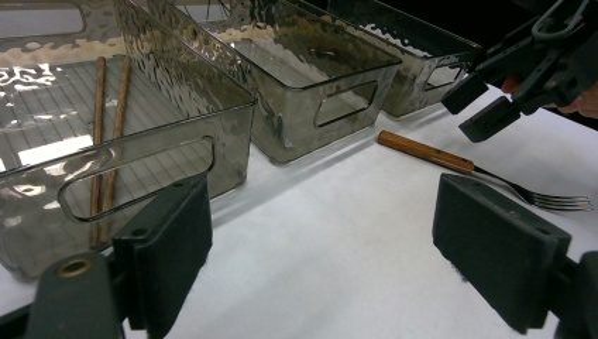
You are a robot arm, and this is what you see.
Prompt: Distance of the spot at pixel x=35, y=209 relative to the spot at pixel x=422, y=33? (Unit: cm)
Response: 48.9 centimetres

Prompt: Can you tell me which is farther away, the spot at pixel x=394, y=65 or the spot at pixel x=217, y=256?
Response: the spot at pixel x=394, y=65

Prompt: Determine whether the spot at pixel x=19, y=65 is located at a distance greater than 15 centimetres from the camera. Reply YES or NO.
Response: YES

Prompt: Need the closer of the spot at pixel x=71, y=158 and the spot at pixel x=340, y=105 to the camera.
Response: the spot at pixel x=71, y=158

